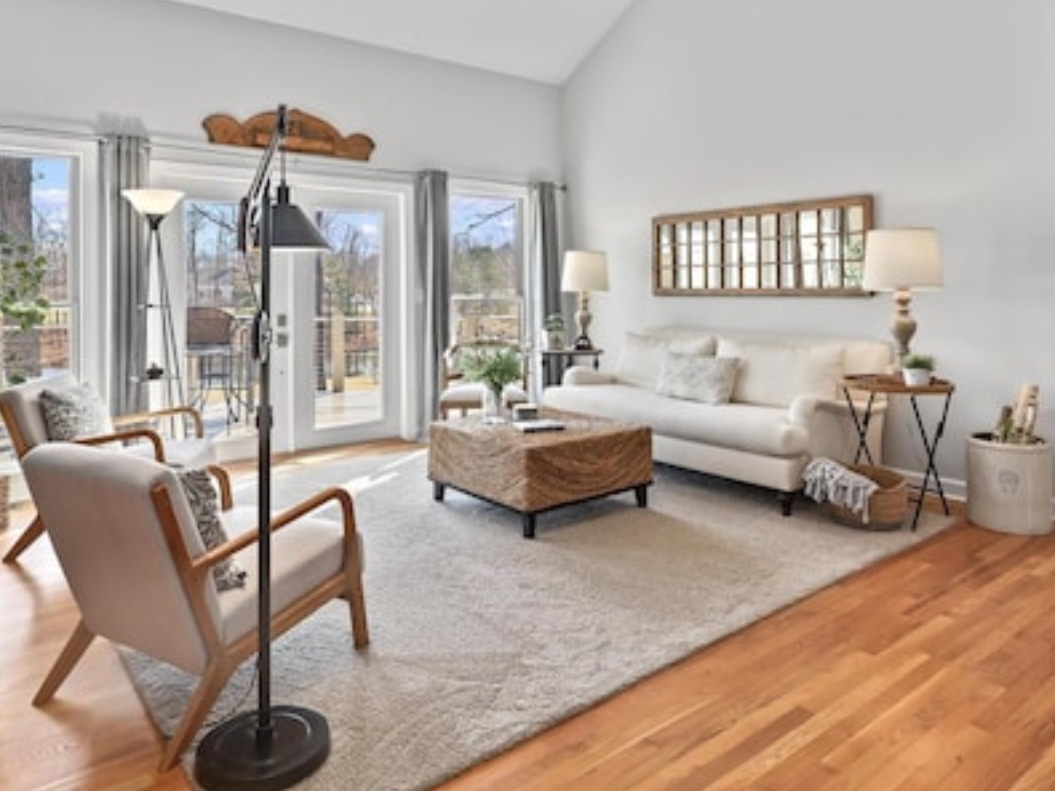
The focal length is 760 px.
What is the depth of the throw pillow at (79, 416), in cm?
354.6
